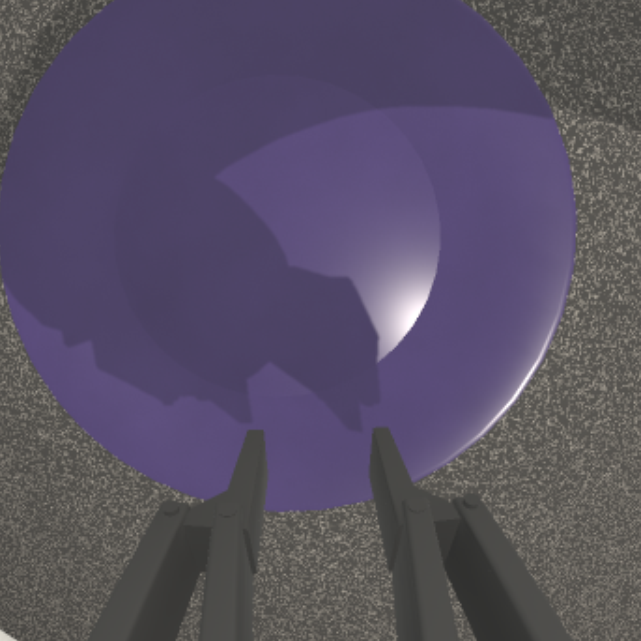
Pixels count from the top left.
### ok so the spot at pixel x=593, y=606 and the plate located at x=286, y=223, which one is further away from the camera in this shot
As for the spot at pixel x=593, y=606 and the plate located at x=286, y=223, the farther away is the spot at pixel x=593, y=606.

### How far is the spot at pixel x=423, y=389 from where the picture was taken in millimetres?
The distance between the lens and the spot at pixel x=423, y=389 is 140 millimeters.

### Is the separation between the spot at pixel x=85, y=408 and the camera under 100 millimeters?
No.

